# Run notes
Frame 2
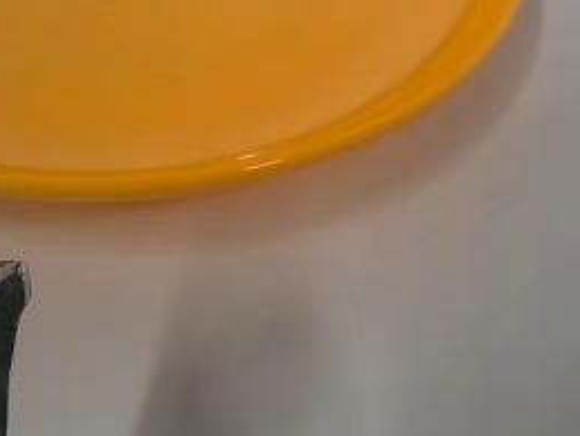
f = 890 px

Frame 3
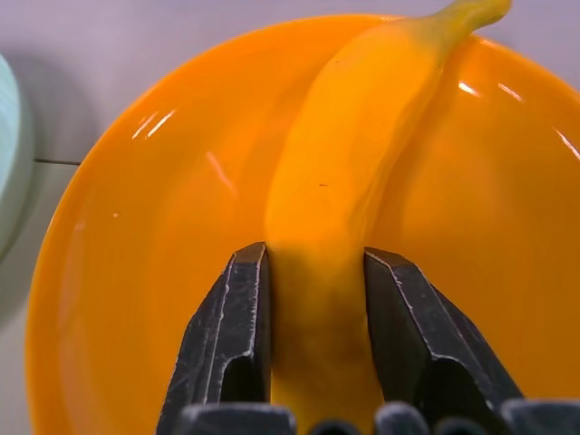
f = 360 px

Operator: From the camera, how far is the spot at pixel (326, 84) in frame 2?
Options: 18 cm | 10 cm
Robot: 18 cm
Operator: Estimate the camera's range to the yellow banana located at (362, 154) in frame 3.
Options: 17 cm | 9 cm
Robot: 9 cm
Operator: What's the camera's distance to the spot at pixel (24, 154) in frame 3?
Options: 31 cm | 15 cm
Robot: 15 cm
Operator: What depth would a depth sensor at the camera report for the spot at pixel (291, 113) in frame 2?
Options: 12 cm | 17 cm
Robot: 17 cm
